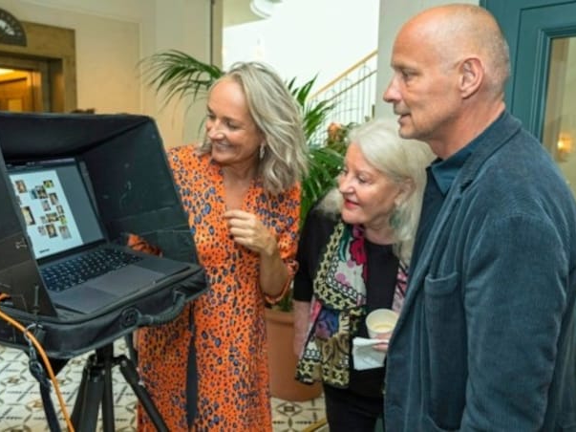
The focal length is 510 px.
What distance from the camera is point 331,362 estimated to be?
126 cm

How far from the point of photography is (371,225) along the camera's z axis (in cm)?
124

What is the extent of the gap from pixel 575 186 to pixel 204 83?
1522mm

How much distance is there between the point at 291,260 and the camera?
133cm

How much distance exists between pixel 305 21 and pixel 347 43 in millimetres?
810

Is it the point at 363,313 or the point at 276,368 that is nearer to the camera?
the point at 363,313

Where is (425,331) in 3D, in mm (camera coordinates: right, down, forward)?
(217, 182, 809)

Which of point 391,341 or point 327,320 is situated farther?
point 327,320

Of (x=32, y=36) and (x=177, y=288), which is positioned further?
(x=32, y=36)

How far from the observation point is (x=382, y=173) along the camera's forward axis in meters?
1.18

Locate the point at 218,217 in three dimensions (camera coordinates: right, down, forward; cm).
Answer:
(-16, 0, 119)

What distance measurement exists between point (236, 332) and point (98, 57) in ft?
12.7

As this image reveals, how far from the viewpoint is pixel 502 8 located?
1.65m

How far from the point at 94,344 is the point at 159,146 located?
0.46 metres

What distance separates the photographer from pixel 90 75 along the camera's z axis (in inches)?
172

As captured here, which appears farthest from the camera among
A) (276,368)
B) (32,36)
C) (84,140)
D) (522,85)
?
(32,36)

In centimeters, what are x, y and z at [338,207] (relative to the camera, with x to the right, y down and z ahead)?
(13, -2, 131)

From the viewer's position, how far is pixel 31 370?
74cm

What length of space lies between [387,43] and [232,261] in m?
1.28

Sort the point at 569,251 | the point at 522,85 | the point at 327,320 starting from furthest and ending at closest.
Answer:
1. the point at 522,85
2. the point at 327,320
3. the point at 569,251

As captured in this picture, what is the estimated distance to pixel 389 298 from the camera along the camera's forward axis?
48.0 inches

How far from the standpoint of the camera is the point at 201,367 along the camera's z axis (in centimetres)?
122

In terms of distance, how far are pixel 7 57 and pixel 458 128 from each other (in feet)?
13.7
